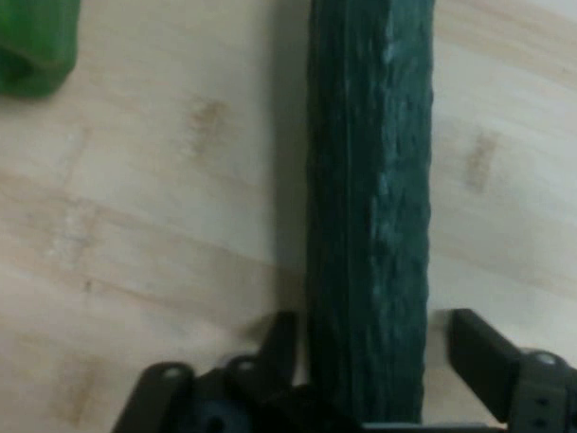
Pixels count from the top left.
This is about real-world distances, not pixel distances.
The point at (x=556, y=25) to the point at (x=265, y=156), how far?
It's about 4.5 inches.

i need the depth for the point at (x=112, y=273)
About 7.9 inches from the camera.

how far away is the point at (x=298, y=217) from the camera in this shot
Somewhere near 7.9 inches.

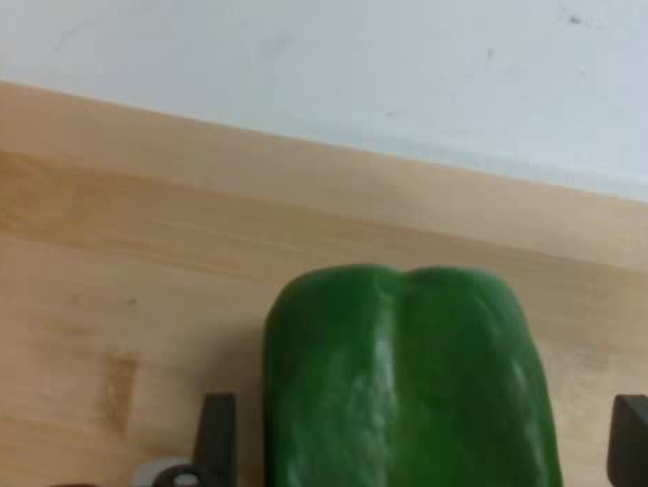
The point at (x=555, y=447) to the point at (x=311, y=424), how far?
It's about 1.9 inches.

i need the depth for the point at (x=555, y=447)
About 6.8 inches from the camera.

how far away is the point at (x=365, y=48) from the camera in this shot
Somewhere near 10.6 inches.

